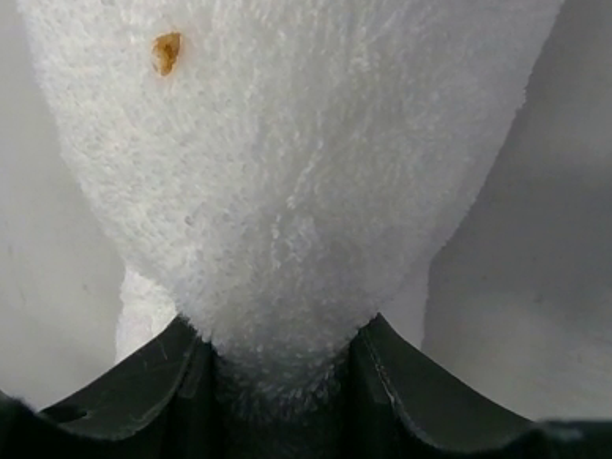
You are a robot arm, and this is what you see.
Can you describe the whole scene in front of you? A white, fluffy piece of fabric fills the middle of the view and narrows toward the bottom, where two dark gripper fingers sit on either side of it. There is a small brownish speck on the fabric near the upper left. The background is a plain, pale grey surface.
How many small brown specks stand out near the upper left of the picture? Just one.
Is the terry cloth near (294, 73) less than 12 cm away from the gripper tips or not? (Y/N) Y
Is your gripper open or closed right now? My gripper is partly closed, with its fingers on either side of the fabric.
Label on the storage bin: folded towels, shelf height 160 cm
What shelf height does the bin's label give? 160 cm
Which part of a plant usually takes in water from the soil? The roots.
